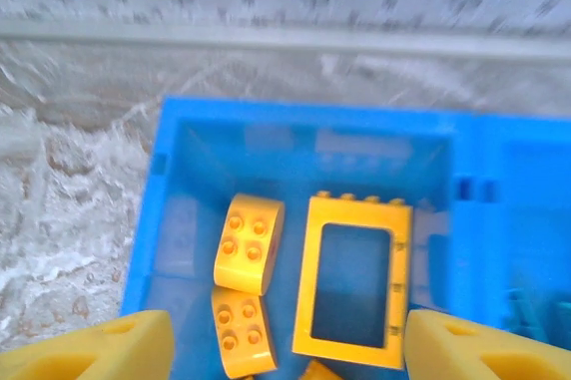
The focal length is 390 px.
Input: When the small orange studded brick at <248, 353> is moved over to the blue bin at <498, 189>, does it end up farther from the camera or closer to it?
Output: closer
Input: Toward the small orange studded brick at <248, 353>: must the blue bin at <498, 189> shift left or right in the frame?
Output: left
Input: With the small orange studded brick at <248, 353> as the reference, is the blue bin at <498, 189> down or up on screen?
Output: up
